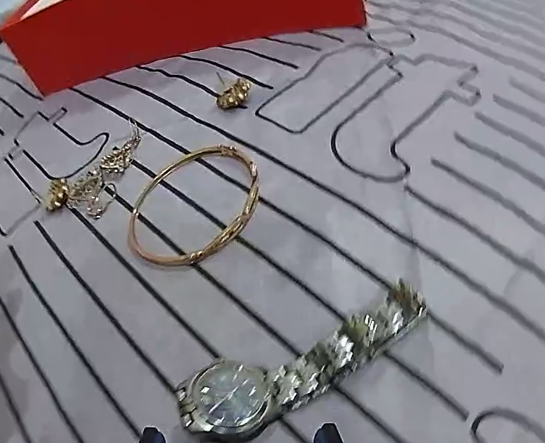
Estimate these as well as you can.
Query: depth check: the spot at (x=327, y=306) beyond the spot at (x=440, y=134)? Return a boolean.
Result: False
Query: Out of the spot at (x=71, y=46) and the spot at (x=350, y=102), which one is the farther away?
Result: spot at (x=71, y=46)
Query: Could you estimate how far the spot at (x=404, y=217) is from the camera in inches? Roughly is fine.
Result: 6
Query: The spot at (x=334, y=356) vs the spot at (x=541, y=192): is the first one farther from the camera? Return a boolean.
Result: False
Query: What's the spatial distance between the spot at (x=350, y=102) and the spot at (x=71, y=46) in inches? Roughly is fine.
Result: 7
